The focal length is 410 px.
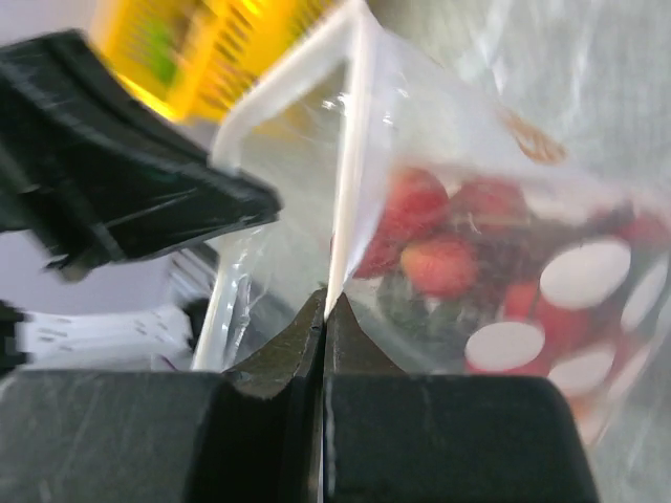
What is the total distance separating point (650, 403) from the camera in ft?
1.255

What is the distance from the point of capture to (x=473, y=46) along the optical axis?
20.84 inches

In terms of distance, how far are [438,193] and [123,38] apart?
70.2 cm

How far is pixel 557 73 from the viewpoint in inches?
18.25

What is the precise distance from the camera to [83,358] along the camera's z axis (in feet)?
1.616

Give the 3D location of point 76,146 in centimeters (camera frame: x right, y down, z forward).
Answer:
(-11.5, -4.5, 17.5)

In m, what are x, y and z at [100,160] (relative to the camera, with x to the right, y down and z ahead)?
(-0.109, -0.040, 0.182)

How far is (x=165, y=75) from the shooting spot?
727mm

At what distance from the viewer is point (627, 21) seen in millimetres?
427

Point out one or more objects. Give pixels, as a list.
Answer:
- zipper (351, 136)

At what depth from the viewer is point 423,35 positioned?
22.73 inches

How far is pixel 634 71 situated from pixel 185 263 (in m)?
0.808

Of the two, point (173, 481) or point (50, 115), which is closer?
point (173, 481)

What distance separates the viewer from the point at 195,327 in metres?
0.600

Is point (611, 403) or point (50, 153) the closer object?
point (50, 153)

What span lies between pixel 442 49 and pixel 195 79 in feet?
1.070

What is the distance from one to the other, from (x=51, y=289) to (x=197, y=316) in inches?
13.19

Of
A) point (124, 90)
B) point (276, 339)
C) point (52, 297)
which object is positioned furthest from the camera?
point (52, 297)
